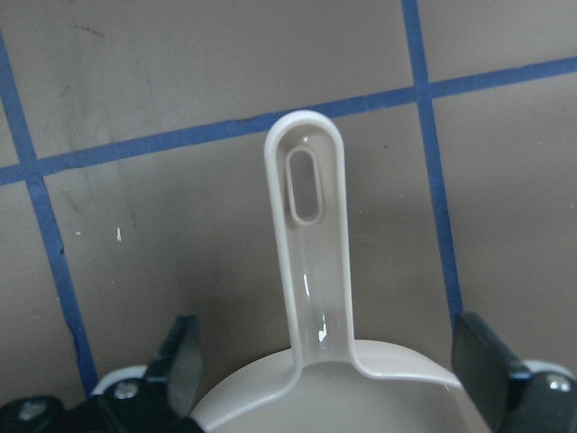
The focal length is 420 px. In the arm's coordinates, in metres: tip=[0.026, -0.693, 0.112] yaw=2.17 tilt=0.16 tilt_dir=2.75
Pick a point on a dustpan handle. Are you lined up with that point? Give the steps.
Dustpan handle: at (307, 234)
Spot straight below the gripper: (310, 288)
Gap right in the picture ≈ -0.003 m
Gap up in the picture ≈ 0.026 m
Picture right, in the arm's axes = (cos(yaw), sin(yaw)) = (cos(2.17), sin(2.17)) = (-0.564, 0.826)
Picture up, in the arm's axes = (-sin(yaw), cos(yaw)) = (-0.826, -0.564)
Move = gap right * picture right + gap up * picture up = -0.003 * (-0.564, 0.826) + 0.026 * (-0.826, -0.564) = (-0.020, -0.017) m
New position = tip + move = (0.026, -0.693) + (-0.020, -0.017) = (0.006, -0.710) m
Distance to move = sqrt((-0.020)^2 + (-0.017)^2) = 0.026 m
Lined up (within 0.02 m)? 0.026 >= 0.02, so no
